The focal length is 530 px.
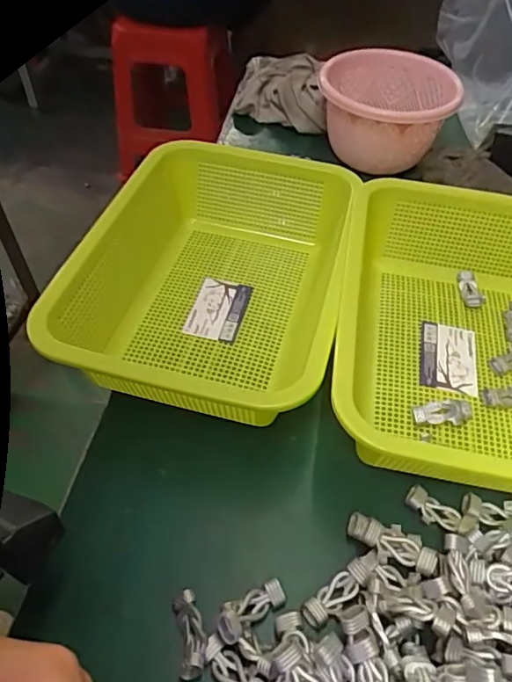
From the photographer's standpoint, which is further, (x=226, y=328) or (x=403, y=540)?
(x=226, y=328)

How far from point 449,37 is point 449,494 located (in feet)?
2.10

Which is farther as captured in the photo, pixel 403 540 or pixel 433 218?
pixel 433 218

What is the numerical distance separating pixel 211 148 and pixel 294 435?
26.8cm

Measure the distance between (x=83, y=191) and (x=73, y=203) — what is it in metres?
0.10

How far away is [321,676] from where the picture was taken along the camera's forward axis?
0.887 feet

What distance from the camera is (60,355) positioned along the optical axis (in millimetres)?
328

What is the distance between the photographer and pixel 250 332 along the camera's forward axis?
439mm

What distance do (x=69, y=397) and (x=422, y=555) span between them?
1.01m

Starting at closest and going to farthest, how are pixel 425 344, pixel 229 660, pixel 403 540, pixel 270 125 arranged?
pixel 229 660 < pixel 403 540 < pixel 425 344 < pixel 270 125

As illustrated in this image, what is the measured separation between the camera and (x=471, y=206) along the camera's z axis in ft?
1.49

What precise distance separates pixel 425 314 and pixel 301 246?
13.1 centimetres

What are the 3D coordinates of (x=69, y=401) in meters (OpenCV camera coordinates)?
(-0.413, 0.134, 1.188)

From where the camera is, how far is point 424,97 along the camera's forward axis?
612 mm

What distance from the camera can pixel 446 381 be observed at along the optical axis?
409mm

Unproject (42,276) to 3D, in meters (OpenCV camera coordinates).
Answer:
(-0.569, -0.173, 1.426)

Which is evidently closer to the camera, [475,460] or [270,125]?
[475,460]

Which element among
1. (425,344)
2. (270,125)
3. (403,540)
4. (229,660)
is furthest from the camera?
(270,125)

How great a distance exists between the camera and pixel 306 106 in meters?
0.60

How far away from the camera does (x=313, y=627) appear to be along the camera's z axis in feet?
0.98

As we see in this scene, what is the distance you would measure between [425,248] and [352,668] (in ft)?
1.13

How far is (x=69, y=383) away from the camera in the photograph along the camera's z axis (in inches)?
45.96

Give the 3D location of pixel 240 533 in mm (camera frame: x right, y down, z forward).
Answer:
(-10, 124, 342)
